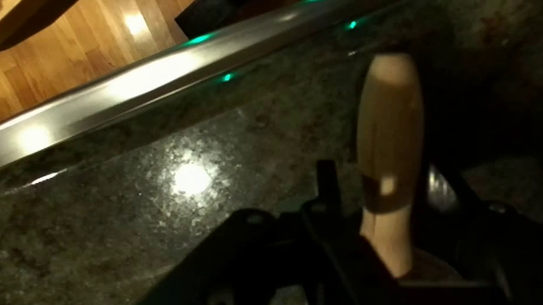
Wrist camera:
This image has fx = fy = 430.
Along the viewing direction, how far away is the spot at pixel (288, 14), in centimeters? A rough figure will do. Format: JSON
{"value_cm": 22}
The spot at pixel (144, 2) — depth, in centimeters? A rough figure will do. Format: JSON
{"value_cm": 115}
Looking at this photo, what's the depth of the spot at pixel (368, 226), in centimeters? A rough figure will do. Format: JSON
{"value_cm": 17}
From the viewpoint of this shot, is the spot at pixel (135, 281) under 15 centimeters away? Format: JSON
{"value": false}
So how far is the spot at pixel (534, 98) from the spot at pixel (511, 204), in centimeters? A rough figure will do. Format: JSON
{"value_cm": 5}
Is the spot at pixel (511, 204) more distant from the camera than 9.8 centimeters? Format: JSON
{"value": true}
